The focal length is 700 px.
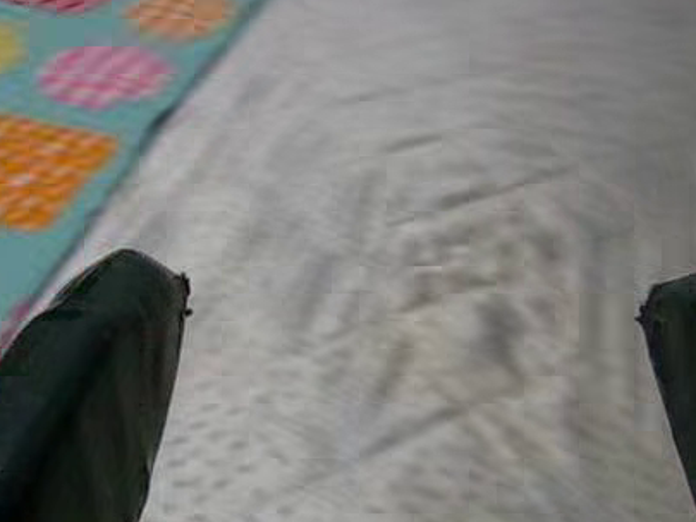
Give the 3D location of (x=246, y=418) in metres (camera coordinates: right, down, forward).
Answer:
(-0.067, 0.104, 0.466)

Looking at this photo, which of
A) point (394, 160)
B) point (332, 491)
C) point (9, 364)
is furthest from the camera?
point (394, 160)

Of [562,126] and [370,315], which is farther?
[562,126]

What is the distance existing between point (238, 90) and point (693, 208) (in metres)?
0.474

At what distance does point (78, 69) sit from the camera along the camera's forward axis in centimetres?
73.8

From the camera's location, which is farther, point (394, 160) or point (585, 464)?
point (394, 160)

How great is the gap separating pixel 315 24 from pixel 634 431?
605 mm

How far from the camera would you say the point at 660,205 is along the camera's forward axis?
67.4 centimetres

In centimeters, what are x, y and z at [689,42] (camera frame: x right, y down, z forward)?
(45.9, -29.5, 93.5)

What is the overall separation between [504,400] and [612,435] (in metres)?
0.077

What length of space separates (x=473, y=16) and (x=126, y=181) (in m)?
0.531

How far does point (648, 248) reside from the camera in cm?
62.6

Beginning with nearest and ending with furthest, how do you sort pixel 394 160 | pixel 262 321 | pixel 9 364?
pixel 9 364, pixel 262 321, pixel 394 160

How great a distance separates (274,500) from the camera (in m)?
0.428

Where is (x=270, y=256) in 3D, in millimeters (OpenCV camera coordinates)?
(-63, -3, 575)

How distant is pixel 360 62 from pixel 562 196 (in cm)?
29.0

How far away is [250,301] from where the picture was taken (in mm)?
538

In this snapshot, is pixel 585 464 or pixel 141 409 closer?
pixel 141 409

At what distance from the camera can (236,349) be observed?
505mm

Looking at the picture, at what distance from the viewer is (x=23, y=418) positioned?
0.061 meters

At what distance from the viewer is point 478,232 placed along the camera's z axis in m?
0.619

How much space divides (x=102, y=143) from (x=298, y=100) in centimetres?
20.4

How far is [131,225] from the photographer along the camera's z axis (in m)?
0.586
